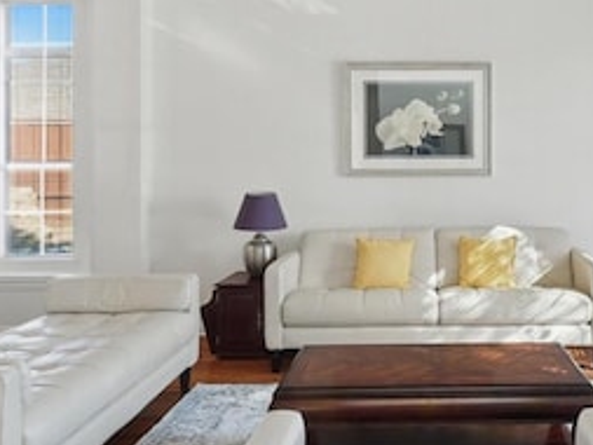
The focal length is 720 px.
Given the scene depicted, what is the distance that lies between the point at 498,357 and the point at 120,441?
1.81 meters

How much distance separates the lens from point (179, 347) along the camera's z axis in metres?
3.98

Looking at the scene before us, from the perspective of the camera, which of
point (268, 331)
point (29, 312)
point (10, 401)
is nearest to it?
point (10, 401)

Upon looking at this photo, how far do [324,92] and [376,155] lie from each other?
590mm

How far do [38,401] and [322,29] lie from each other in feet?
10.8

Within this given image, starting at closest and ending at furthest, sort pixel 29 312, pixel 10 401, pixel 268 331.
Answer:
pixel 10 401
pixel 268 331
pixel 29 312

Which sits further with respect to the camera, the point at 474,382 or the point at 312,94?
the point at 312,94

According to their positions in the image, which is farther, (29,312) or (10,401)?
(29,312)

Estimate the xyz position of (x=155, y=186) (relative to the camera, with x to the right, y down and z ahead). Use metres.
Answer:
(-0.95, -0.28, 5.40)

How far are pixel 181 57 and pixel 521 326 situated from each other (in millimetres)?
3028

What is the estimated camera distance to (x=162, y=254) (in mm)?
5462

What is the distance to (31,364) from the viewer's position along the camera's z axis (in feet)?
10.7

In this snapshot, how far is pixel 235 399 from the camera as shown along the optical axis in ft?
13.3

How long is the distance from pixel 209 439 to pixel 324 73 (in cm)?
269

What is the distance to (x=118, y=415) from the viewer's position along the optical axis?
3.29 meters

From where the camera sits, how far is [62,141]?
5.75 metres

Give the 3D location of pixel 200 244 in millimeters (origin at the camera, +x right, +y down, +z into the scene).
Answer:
(-642, 140, 5410)

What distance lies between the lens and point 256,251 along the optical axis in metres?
4.87

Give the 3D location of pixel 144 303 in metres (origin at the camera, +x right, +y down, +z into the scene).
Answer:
(-0.77, 0.41, 4.10)

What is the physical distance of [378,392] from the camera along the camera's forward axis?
2572 mm

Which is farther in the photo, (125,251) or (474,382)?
(125,251)

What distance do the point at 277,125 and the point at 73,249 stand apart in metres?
1.79

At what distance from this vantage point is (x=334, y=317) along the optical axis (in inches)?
174
